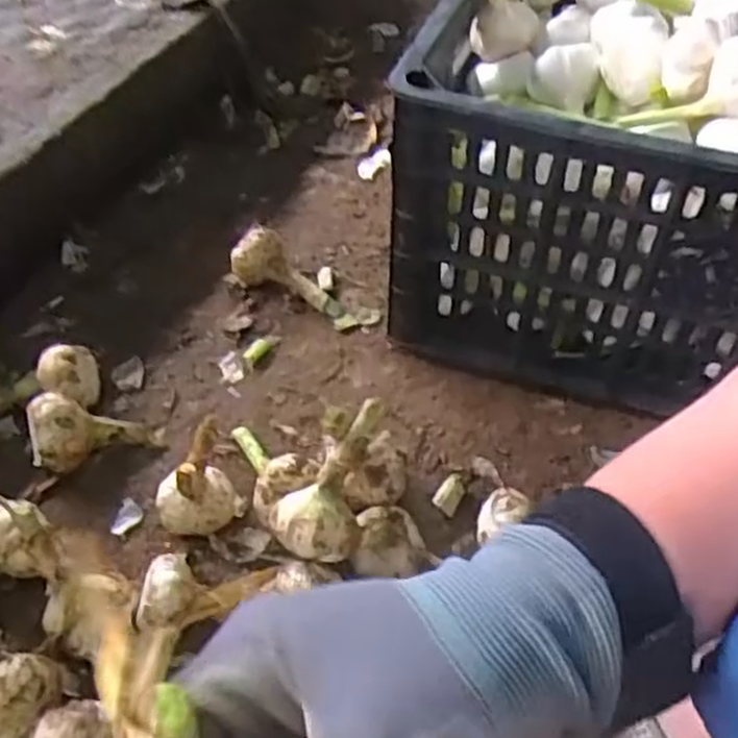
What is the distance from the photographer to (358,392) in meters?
0.607

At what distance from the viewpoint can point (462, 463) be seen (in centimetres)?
56.9

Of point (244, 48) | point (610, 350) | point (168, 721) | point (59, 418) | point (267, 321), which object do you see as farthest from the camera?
point (244, 48)

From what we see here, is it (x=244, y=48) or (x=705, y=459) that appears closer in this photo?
(x=705, y=459)

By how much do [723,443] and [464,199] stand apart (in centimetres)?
31.2

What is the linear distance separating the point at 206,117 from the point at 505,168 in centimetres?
41.1

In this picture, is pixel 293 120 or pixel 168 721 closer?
pixel 168 721

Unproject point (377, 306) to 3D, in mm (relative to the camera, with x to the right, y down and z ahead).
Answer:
(7, -52, 668)

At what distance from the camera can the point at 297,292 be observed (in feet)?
2.197

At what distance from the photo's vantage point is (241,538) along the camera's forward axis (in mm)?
519

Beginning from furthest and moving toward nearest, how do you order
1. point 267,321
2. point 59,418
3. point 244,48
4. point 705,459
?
1. point 244,48
2. point 267,321
3. point 59,418
4. point 705,459

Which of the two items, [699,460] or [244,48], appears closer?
[699,460]

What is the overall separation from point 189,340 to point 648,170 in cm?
36.9

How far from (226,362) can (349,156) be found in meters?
0.295

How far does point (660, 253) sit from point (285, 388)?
28.2cm

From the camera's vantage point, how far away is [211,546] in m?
0.510

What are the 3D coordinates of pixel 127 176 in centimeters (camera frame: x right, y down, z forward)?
(-21.4, -17.0, 70.0)

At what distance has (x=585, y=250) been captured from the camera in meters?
0.524

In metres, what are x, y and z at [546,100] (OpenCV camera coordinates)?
(0.128, -0.194, 0.571)

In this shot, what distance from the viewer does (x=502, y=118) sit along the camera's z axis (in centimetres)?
45.4

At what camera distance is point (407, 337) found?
619 mm

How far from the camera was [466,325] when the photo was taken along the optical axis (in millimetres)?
611

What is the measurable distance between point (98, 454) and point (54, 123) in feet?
0.905
